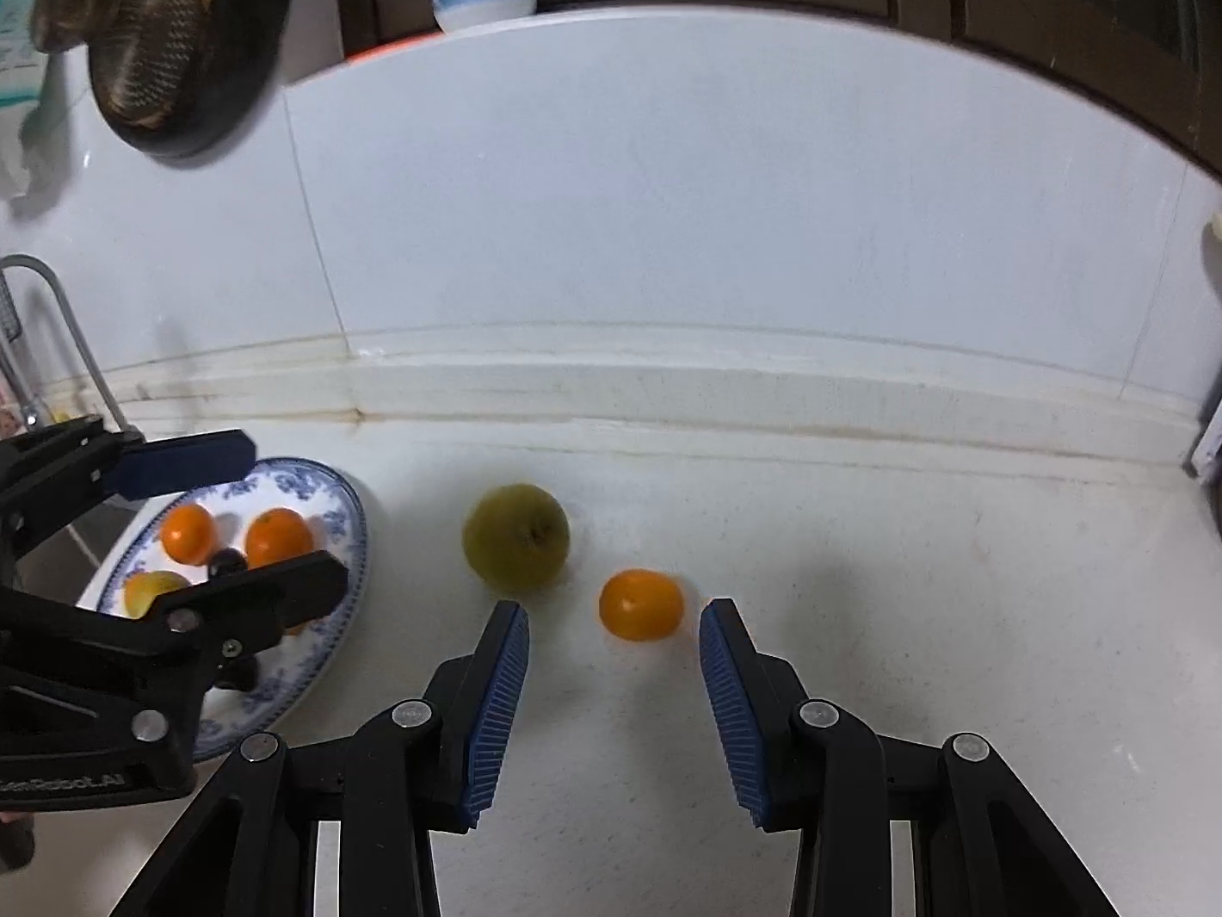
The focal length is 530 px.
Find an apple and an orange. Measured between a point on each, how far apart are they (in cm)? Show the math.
Apple: pixel (517, 537), depth ≈ 22.1 cm
Orange: pixel (640, 604), depth ≈ 21.0 cm
Difference in the image plane ≈ 5.8 cm
Depth difference = 22.1 - 21.0 = 1.1 cm
Straight-line distance = √(difference in the image plane² + depth difference²) = √(5.8² + 1.1²) = 5.9 cm
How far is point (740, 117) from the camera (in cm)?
21.7
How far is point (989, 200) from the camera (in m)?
0.21
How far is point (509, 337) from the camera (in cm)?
32.4
